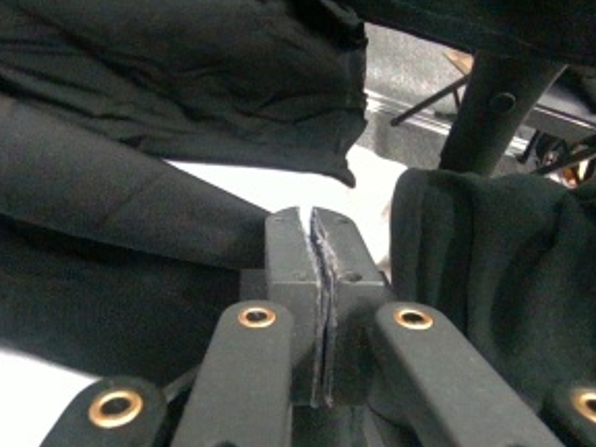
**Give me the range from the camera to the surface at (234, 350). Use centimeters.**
6.5cm

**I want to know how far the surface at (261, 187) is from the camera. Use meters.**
0.220m

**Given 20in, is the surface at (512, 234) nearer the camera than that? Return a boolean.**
True

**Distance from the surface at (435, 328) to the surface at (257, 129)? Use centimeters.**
17.5cm

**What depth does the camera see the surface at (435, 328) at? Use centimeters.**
7.3cm

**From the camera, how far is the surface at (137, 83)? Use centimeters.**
21.2cm

